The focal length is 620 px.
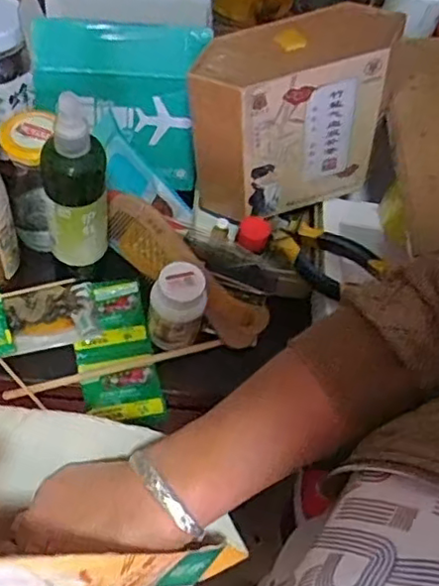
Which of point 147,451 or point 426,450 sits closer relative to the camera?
point 426,450

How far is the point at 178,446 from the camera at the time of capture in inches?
13.56

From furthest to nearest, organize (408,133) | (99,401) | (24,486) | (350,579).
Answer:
(408,133), (99,401), (24,486), (350,579)

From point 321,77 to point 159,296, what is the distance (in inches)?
8.90

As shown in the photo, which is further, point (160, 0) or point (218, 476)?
point (160, 0)

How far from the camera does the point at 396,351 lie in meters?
0.34

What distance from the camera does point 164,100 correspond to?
23.83 inches

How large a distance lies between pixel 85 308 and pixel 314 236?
230 millimetres

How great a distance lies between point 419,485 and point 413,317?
0.10 meters

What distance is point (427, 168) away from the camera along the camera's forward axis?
0.59 metres

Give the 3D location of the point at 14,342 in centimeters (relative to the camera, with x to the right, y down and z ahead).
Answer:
(-18.5, 4.5, 53.7)

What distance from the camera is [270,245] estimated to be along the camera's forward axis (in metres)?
0.62

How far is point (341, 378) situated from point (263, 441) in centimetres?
5.5

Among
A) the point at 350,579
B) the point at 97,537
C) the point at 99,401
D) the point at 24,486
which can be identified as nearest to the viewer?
the point at 350,579

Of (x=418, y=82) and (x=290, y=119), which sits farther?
(x=418, y=82)

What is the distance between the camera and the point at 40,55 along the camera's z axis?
56.1 cm

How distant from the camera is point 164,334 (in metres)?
0.56

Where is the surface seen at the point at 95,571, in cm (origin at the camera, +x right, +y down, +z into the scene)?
(-6.2, 13.9, 29.7)

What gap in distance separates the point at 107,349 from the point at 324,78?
300mm

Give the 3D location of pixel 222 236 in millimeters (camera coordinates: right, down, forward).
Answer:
(1, -55, 616)

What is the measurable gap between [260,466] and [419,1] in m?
0.56

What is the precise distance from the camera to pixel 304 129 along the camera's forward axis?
57.5 centimetres

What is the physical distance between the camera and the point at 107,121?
624mm
